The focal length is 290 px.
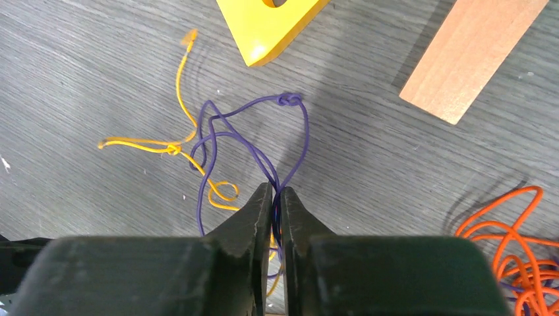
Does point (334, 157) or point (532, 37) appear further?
point (334, 157)

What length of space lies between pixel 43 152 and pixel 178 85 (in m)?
0.157

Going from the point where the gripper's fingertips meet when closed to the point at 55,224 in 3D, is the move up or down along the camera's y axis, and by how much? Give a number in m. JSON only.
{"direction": "down", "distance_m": 0.043}

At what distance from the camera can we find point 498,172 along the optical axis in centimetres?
12.4

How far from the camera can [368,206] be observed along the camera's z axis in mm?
149

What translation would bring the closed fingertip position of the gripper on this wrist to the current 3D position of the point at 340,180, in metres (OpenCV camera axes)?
(0.034, -0.006, 0.001)

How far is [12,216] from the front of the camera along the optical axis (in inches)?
11.07

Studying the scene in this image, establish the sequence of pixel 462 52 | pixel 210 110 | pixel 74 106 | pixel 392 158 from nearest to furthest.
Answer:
pixel 462 52, pixel 392 158, pixel 210 110, pixel 74 106

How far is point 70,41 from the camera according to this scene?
186 millimetres

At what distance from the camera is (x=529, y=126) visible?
115 millimetres

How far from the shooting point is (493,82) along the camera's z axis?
0.376 ft

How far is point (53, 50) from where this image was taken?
7.64 inches

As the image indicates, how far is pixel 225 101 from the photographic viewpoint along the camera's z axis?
0.524 feet

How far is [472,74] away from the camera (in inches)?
4.17

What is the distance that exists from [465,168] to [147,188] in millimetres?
194

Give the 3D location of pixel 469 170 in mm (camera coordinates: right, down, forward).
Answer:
(85, 5, 128)

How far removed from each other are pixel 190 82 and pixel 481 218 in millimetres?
166

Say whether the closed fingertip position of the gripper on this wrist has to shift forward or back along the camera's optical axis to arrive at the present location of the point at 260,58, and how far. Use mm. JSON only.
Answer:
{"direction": "back", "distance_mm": 19}

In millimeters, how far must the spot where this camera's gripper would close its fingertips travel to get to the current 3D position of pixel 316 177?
24

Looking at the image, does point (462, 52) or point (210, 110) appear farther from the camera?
point (210, 110)

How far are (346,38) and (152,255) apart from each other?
4.90 inches

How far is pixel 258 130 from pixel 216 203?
0.196ft

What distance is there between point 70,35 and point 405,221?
0.769 feet

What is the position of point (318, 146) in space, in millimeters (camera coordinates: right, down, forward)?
(19, -7, 149)

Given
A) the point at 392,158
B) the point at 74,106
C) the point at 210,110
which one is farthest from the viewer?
the point at 74,106

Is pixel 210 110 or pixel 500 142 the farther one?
pixel 210 110

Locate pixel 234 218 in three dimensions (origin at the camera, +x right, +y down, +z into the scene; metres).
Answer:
(-0.016, 0.020, 0.096)
